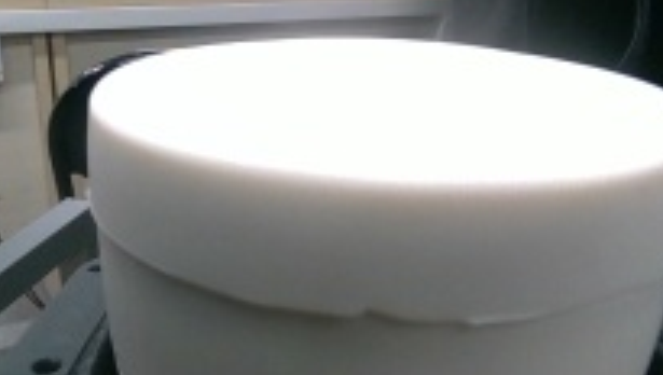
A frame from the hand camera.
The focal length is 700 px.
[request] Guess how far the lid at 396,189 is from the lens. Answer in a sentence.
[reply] The depth of the lid at 396,189 is 0.052 m.
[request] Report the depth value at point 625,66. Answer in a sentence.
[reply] From the viewpoint of this photo, point 625,66 is 1.421 m away.
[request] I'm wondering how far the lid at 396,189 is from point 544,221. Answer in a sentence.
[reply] The segment joining point 544,221 and the lid at 396,189 has a length of 0.012 m.
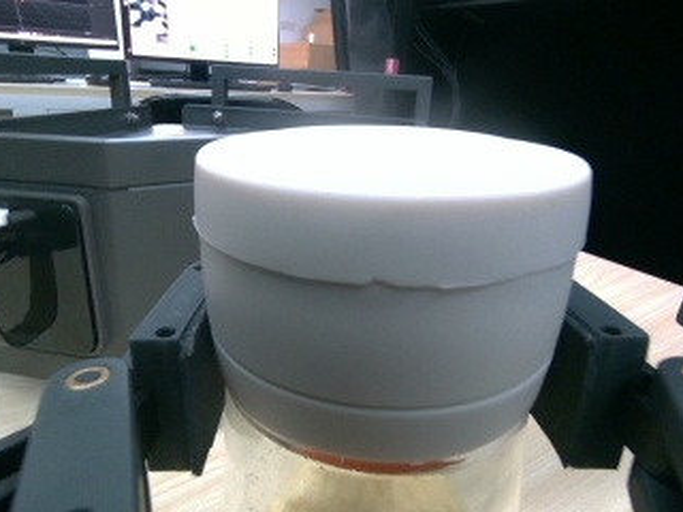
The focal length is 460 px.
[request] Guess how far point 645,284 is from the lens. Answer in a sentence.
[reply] The depth of point 645,284 is 0.456 m.
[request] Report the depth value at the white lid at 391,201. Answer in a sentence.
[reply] From the viewpoint of this photo, the white lid at 391,201 is 0.052 m away.
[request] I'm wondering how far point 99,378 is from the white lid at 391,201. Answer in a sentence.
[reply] The segment joining the white lid at 391,201 and point 99,378 has a length of 0.050 m.
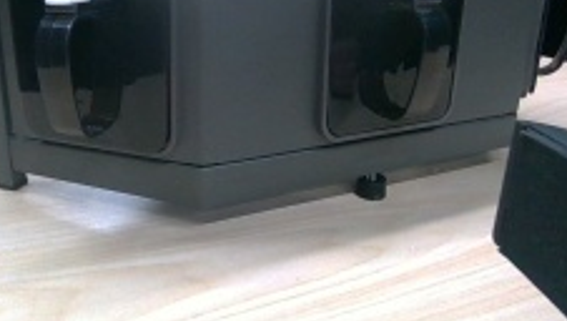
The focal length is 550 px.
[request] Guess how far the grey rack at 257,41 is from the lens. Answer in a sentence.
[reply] The depth of the grey rack at 257,41 is 0.219 m.
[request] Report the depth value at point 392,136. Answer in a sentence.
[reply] From the viewpoint of this photo, point 392,136 is 0.283 m away.
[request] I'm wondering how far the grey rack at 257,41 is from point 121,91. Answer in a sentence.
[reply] The segment joining point 121,91 and the grey rack at 257,41 has a length of 0.060 m.
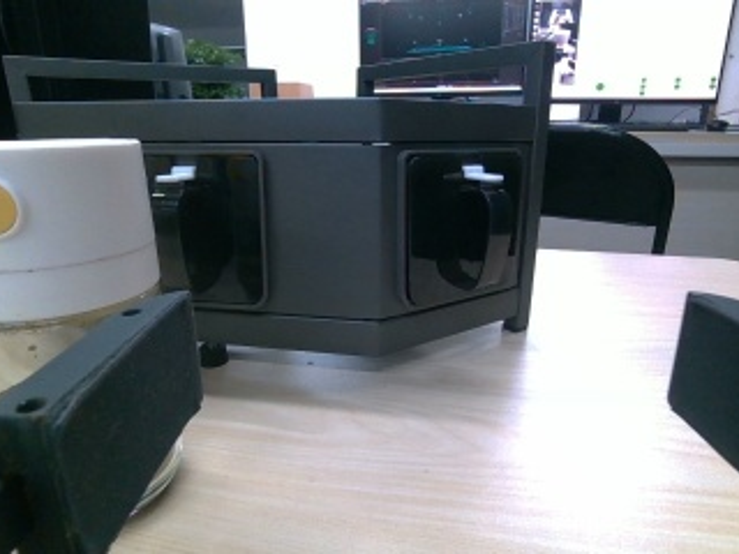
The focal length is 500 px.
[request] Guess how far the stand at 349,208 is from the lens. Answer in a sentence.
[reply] The depth of the stand at 349,208 is 0.232 m.
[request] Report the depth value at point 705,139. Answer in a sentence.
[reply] From the viewpoint of this photo, point 705,139 is 1.381 m away.
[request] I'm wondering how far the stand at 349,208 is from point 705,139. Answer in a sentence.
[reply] The segment joining point 705,139 and the stand at 349,208 has a length of 1.540 m.
